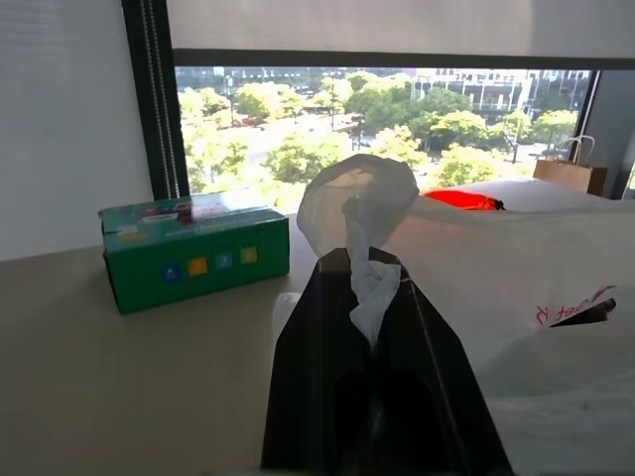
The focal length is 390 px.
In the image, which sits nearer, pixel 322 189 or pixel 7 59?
pixel 322 189

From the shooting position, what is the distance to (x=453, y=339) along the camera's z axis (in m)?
0.064

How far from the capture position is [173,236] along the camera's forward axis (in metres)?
0.380

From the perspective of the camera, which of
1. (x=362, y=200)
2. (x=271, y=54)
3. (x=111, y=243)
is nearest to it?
(x=362, y=200)

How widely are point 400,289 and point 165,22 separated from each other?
0.721 m

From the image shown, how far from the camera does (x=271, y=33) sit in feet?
2.495

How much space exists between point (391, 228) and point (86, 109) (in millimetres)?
671

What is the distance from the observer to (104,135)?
640 millimetres

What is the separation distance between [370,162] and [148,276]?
12.51 inches

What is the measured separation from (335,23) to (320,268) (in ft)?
2.830

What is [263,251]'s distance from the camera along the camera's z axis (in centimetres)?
42.5

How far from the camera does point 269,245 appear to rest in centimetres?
42.6

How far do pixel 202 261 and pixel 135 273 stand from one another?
0.209ft

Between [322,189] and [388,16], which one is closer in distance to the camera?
[322,189]

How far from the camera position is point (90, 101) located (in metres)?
0.615

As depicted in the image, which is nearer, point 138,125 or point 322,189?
point 322,189

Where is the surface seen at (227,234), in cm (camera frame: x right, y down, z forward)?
(-9.3, -0.7, 40.1)

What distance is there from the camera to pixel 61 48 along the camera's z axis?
570mm

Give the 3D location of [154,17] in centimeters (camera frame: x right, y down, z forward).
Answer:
(-26.3, -36.0, 61.8)

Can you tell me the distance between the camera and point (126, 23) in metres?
0.601

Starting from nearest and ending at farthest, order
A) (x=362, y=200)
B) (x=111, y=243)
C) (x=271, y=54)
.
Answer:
(x=362, y=200) → (x=111, y=243) → (x=271, y=54)

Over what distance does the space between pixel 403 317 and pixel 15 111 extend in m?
0.710

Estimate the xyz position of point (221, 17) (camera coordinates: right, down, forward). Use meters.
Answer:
(-0.177, -0.410, 0.707)
